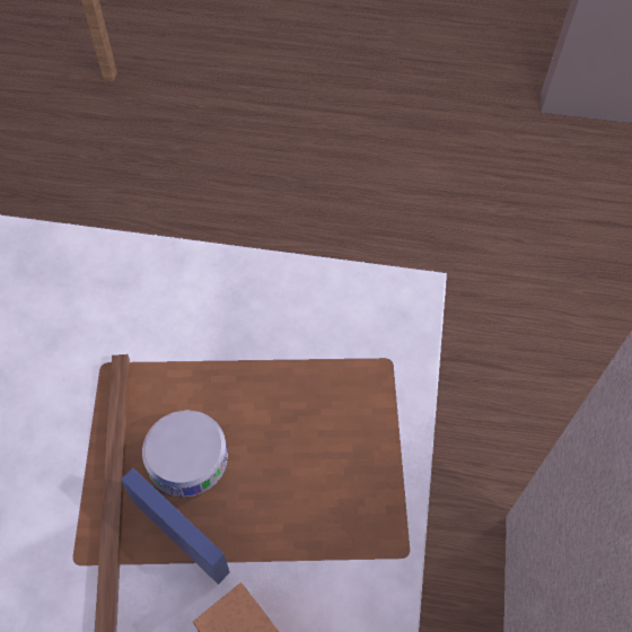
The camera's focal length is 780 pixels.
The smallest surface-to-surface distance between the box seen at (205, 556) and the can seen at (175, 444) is 1 cm.
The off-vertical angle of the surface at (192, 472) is 90°.
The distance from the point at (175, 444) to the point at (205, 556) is 13 cm.
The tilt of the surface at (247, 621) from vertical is 90°.
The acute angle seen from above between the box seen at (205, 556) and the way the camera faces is 50°.
